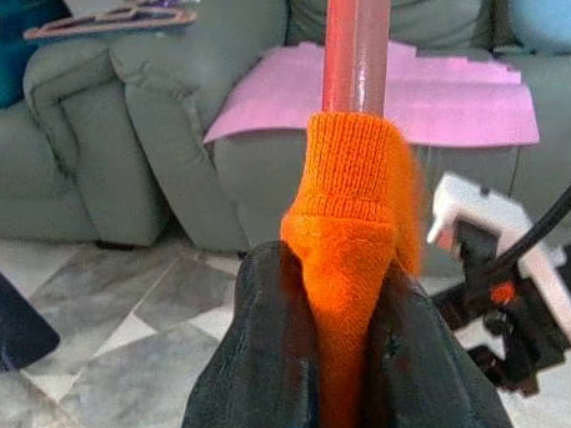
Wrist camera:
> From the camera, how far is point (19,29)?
approximately 1083 mm
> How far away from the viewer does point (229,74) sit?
approximately 1044 mm
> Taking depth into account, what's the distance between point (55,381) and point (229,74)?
approximately 737 mm
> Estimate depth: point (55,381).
approximately 1038 mm
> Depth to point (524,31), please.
approximately 1115 mm
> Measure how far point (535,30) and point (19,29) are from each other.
approximately 1098 mm
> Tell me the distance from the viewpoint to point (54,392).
approximately 1016 mm
